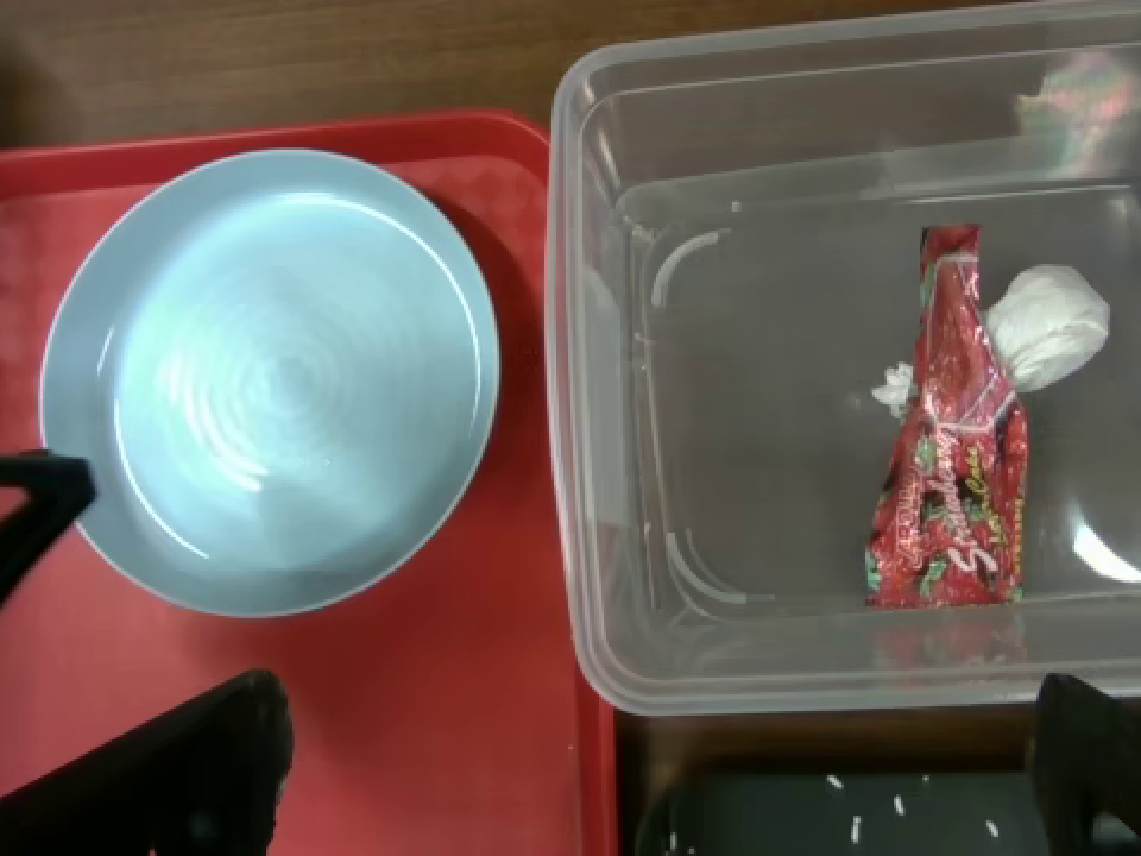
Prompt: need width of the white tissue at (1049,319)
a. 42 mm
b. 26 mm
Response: a

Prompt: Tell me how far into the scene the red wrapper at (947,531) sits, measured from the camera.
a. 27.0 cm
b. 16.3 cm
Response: a

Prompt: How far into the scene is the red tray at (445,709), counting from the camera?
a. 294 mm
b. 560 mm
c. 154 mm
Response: a

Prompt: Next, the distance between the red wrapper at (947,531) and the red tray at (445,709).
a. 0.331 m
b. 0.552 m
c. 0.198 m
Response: c

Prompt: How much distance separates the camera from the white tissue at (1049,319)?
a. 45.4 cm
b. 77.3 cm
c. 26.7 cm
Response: c

